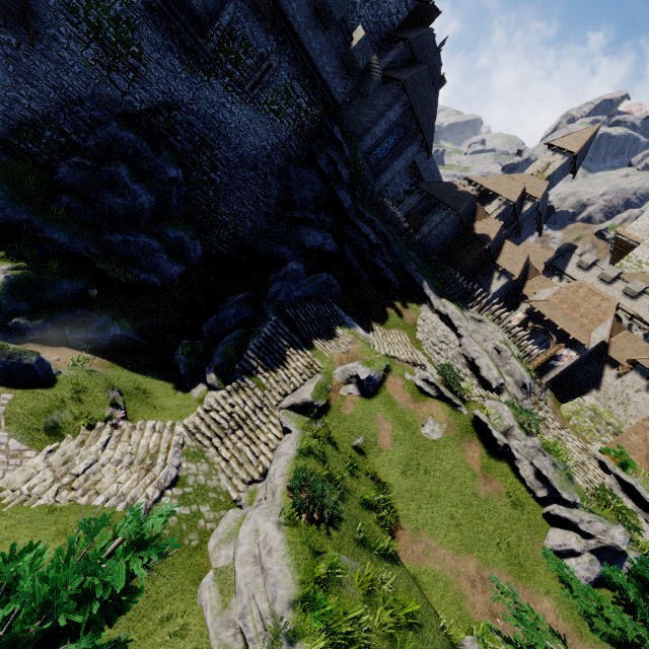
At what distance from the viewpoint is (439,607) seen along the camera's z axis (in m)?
11.0

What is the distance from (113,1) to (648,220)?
6448cm

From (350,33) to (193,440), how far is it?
80.5ft

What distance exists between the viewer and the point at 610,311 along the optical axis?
26953 millimetres

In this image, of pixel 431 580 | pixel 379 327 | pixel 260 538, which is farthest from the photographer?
pixel 379 327

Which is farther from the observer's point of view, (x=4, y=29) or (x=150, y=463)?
(x=4, y=29)

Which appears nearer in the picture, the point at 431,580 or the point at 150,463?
the point at 150,463

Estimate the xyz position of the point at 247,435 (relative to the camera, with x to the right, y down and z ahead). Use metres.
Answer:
(-3.28, 4.75, 13.88)

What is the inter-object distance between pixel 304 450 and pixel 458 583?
7.28 metres

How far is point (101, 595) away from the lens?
233 centimetres

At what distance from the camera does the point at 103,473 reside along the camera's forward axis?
1006cm

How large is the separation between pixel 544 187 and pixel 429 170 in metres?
14.6

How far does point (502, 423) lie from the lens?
1598 centimetres

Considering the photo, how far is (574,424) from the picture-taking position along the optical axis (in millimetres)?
25234

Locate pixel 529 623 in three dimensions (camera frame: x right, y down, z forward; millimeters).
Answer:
(3671, 5339, 5801)

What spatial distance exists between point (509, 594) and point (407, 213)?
109 ft

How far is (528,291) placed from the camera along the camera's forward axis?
110 feet

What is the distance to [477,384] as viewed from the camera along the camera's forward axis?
76.6 ft

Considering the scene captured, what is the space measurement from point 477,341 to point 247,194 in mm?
20117

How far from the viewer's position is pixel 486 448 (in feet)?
54.3

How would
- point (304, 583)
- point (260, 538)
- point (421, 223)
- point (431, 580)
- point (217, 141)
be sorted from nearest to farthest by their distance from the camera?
1. point (304, 583)
2. point (260, 538)
3. point (431, 580)
4. point (217, 141)
5. point (421, 223)

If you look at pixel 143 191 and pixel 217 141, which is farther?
pixel 217 141

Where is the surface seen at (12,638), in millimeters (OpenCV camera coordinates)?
(-2228, 2242, 2318)
